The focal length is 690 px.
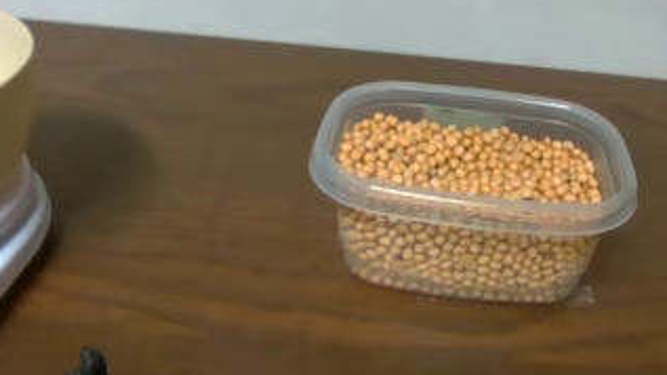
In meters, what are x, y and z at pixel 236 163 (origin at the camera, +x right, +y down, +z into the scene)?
(-0.059, -0.016, 0.452)

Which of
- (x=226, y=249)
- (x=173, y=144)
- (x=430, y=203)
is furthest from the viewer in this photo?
(x=173, y=144)

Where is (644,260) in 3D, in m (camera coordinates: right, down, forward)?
(0.179, 0.042, 0.371)

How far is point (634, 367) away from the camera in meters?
0.31

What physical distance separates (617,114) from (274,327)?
339mm

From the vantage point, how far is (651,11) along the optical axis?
54.9 centimetres

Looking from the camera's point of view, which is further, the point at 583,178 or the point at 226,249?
the point at 226,249

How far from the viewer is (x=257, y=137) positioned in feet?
1.58

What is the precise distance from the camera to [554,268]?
0.32 metres

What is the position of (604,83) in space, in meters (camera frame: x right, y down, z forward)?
(0.238, -0.091, 0.568)

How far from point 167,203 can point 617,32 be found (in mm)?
399

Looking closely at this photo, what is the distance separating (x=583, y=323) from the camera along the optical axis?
13.01 inches

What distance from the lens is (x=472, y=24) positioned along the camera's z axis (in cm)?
57.9

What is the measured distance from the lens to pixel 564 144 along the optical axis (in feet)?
1.21

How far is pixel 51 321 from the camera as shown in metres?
0.34

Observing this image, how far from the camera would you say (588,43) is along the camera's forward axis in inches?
22.51

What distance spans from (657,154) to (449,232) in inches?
9.70

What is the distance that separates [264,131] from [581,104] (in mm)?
256

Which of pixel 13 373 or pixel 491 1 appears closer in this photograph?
pixel 13 373

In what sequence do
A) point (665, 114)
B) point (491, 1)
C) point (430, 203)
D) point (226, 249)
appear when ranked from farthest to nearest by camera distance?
point (491, 1)
point (665, 114)
point (226, 249)
point (430, 203)

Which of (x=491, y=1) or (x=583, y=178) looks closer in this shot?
(x=583, y=178)

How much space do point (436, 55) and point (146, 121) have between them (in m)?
0.25

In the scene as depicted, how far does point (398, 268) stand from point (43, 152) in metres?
0.25
